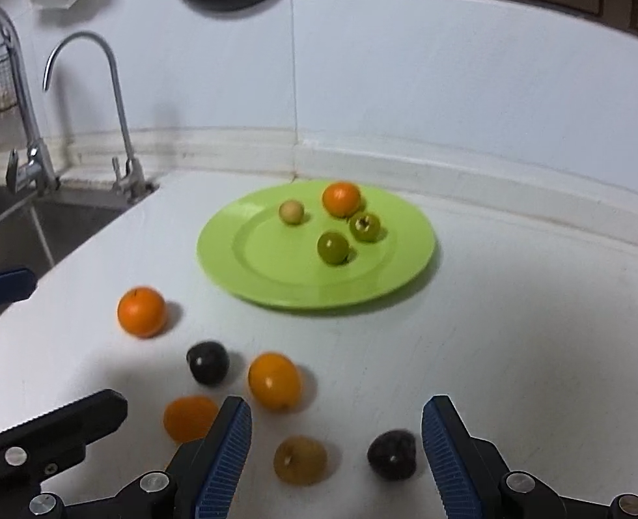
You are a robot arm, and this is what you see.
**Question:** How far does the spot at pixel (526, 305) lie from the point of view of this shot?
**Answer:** 12.0 inches

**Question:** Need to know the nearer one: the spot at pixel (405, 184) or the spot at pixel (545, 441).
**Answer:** the spot at pixel (545, 441)

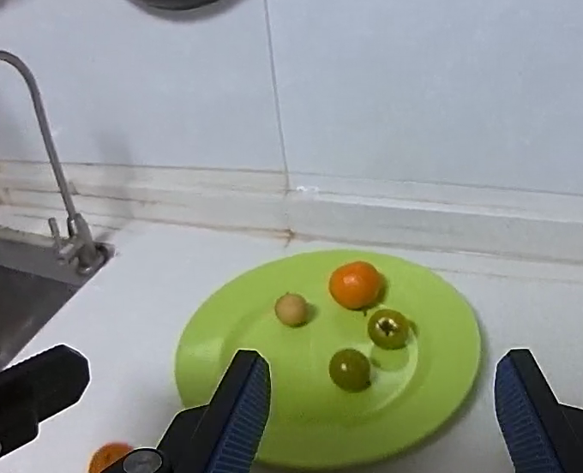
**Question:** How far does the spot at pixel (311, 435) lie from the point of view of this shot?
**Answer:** 12.2 inches

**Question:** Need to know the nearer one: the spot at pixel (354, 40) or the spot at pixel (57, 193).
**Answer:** the spot at pixel (354, 40)

